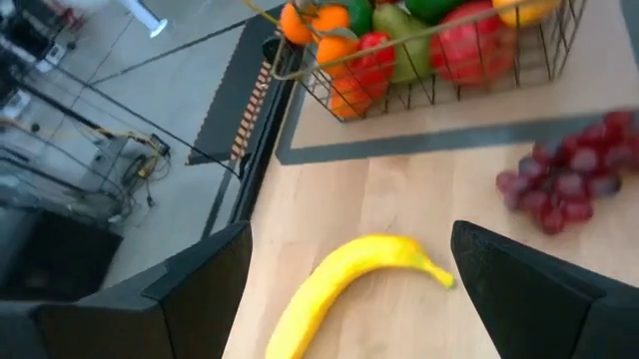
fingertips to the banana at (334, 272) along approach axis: 15.5 cm.
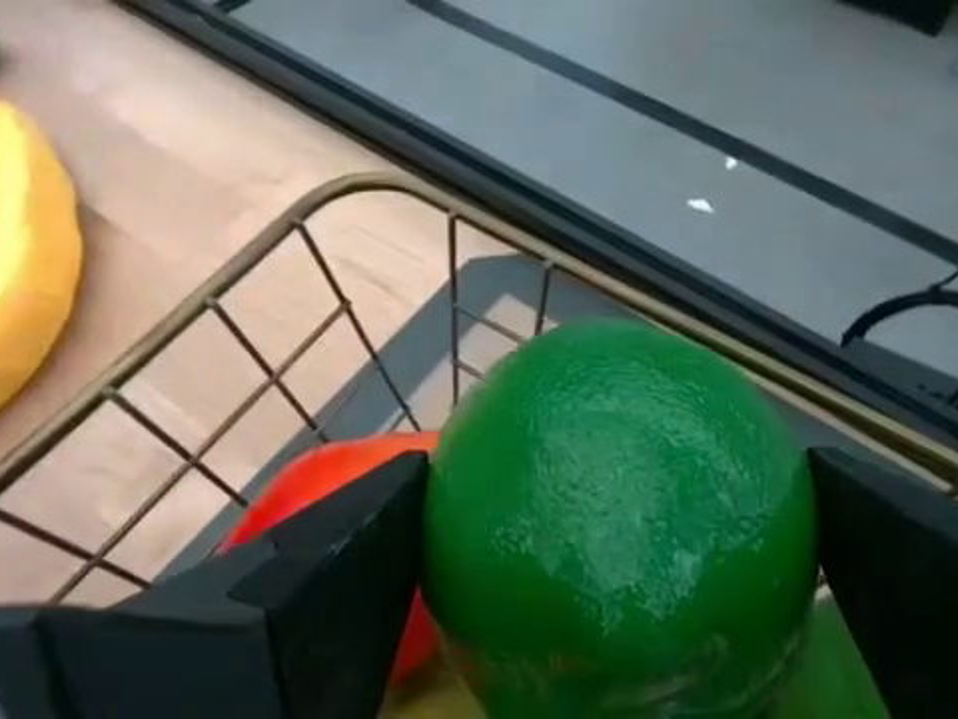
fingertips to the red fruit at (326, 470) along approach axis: 4.2 cm.
